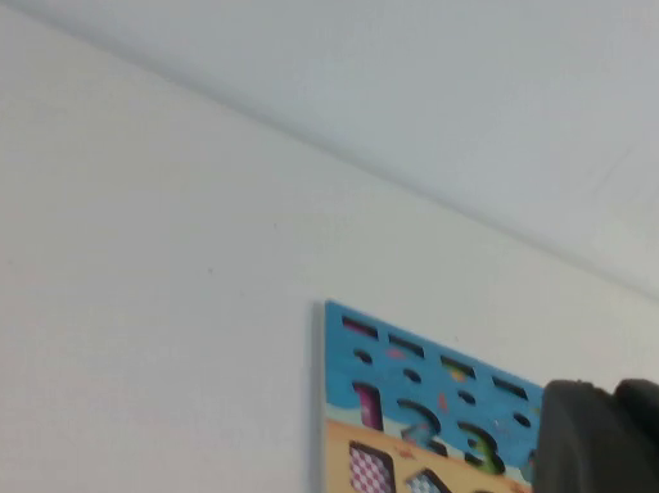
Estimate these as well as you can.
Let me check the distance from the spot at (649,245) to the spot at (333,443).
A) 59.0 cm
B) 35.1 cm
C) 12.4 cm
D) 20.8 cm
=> A
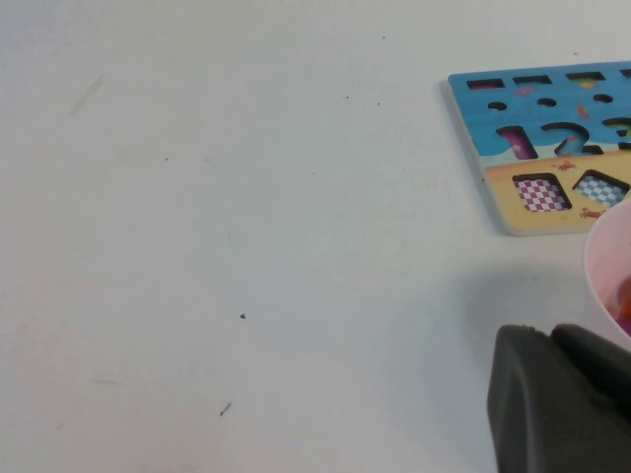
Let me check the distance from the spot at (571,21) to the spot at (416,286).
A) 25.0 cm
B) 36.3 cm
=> B
